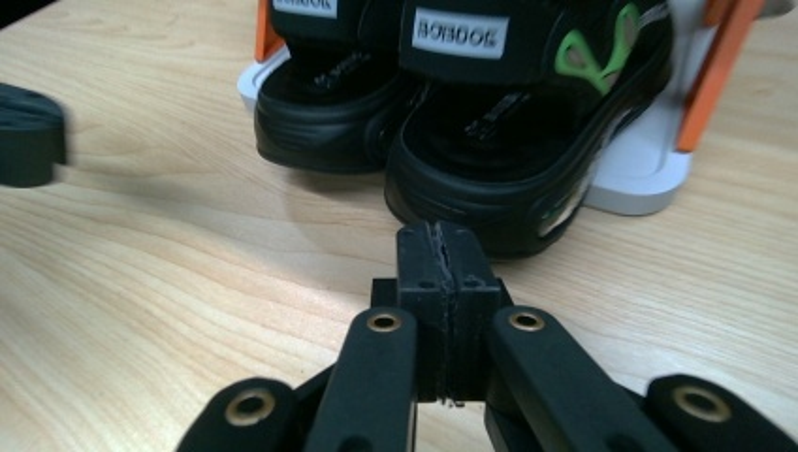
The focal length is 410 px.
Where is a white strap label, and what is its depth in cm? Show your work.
Pixel: (452, 32)
Edge pixels: (415, 29), (505, 39)
Apparent size = sqrt((505 - 415)^2 + (39 - 29)^2) = 91 px
True size: about 2.6 cm
Distance from the camera = focal length * true size / apparent size = 410 * 2.6 / 91 = 11.7 cm
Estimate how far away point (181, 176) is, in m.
0.218
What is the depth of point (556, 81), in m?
0.123
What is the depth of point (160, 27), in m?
0.334
